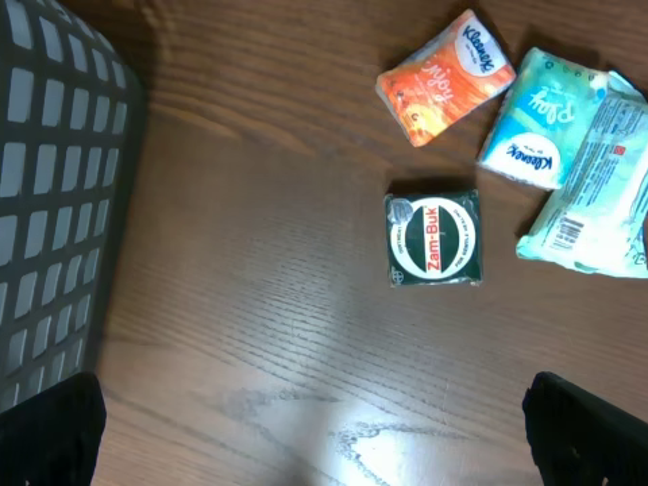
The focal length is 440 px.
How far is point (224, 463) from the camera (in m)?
0.377
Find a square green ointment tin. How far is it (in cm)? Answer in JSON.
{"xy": [434, 222], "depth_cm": 29.3}
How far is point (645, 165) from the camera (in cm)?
25.4
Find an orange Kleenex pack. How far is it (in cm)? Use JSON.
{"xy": [458, 73], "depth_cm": 26.8}
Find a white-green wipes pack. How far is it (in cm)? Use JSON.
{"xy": [647, 147], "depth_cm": 25.3}
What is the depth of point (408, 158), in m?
0.314
